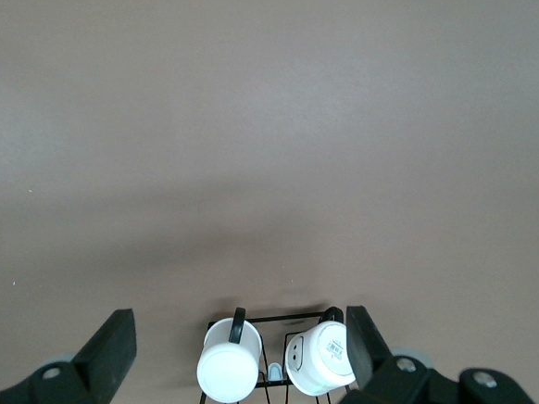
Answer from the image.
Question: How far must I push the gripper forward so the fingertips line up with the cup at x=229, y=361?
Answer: roughly 29.8 centimetres

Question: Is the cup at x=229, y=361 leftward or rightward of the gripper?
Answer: left

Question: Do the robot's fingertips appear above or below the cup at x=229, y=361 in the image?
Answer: above

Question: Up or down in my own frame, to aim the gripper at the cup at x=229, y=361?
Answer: down

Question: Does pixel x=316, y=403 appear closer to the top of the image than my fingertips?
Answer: no

